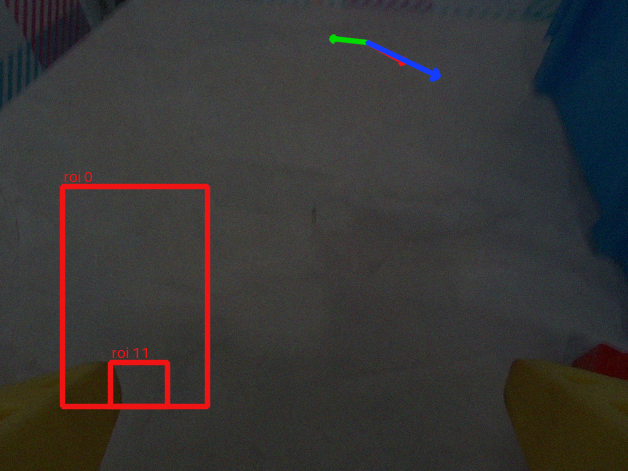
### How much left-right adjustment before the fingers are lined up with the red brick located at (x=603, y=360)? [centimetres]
right: 10.1

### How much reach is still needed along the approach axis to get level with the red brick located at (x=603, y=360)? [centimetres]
3.1

